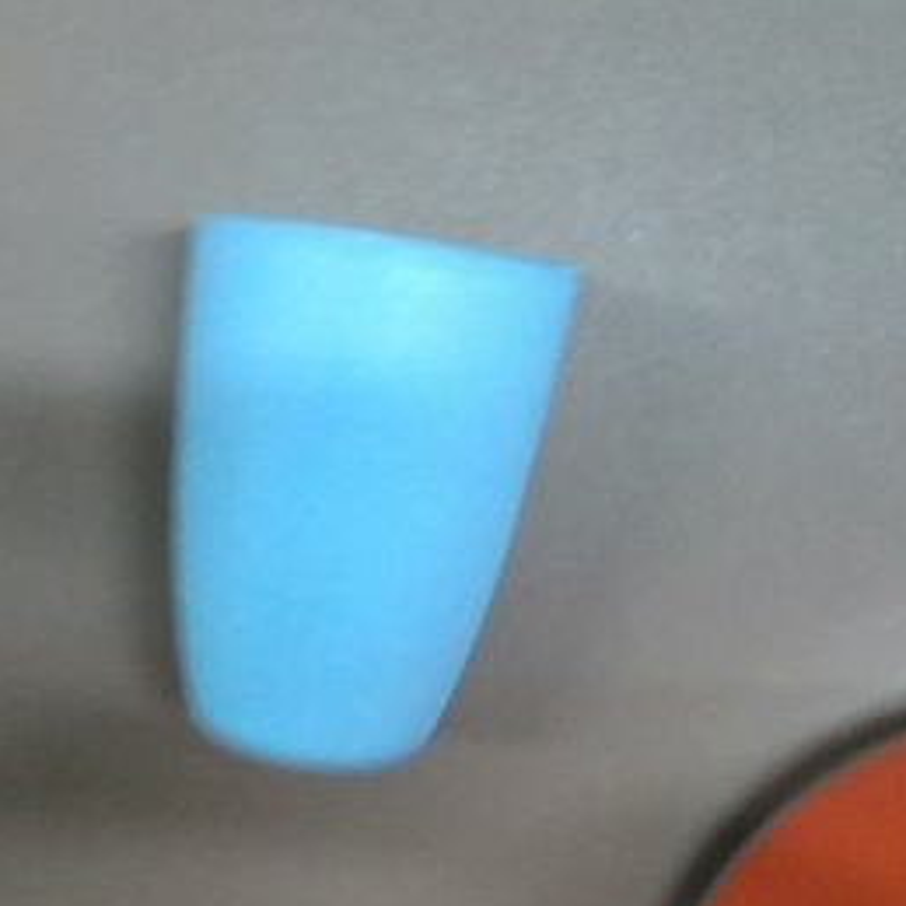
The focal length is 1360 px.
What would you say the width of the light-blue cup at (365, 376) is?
Approximately 0.067 meters.
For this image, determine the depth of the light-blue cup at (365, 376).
Its depth is about 0.243 meters.
